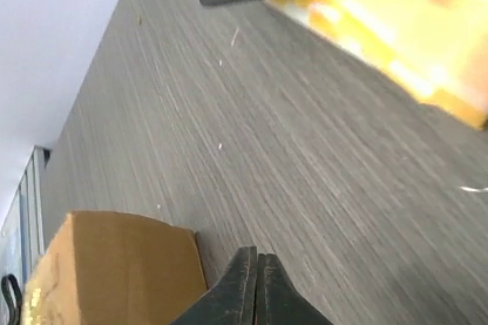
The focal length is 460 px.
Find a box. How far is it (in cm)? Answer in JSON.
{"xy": [115, 275], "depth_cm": 21.4}
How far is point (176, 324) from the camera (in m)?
0.09
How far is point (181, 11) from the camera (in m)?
0.34
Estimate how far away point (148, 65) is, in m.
0.37
